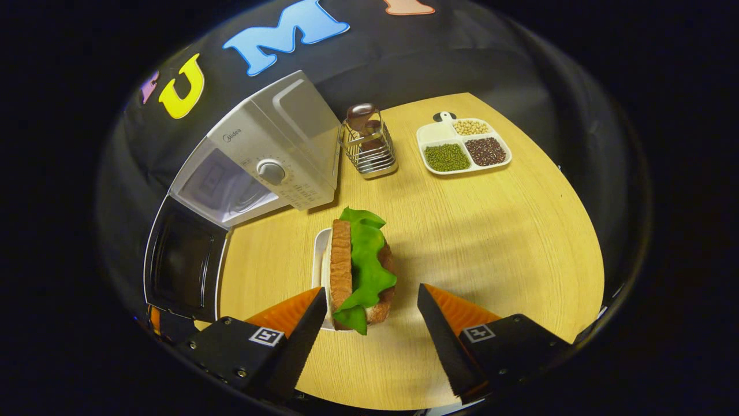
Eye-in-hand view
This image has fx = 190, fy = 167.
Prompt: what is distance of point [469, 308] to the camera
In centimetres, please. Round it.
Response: 9 cm

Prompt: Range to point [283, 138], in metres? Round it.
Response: 0.21 m

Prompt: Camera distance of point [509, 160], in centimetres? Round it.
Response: 23 cm

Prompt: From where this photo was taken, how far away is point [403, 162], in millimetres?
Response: 334 mm

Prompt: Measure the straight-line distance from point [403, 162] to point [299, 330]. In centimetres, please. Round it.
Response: 33 cm

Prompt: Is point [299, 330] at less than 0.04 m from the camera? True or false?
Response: false

